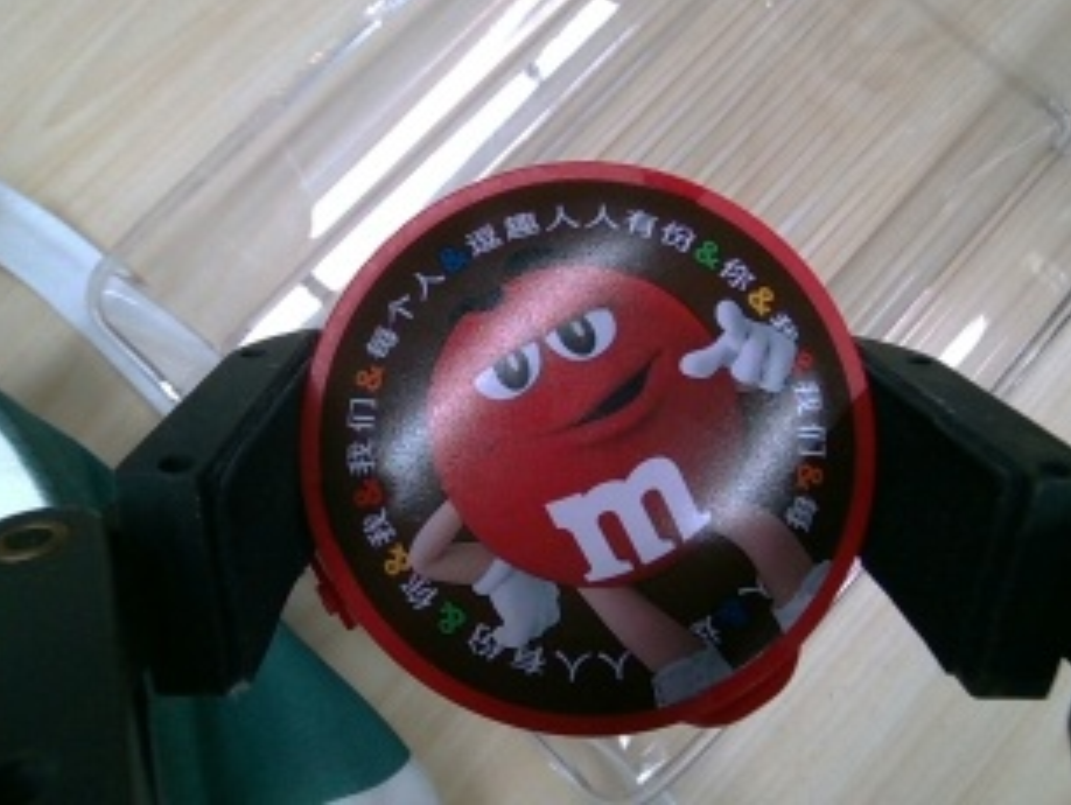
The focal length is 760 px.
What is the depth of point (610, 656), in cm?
7.6
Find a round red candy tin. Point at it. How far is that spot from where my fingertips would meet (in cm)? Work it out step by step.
Where the fingertips would meet: pixel (590, 435), depth ≈ 11.4 cm
Round red candy tin: pixel (589, 432), depth ≈ 7.9 cm
Forward = object depth - fingertip depth = 7.9 - 11.4 = -3.5 cm
Right of the fingertips ≈ -0.3 cm
Down from the fingertips ≈ -0.3 cm
Total distance = √(forward² + right² + down²) = √((-3.5)² + (-0.3)² + (-0.3)²) = 3.5 cm
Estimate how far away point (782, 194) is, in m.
0.25
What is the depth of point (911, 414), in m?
0.08
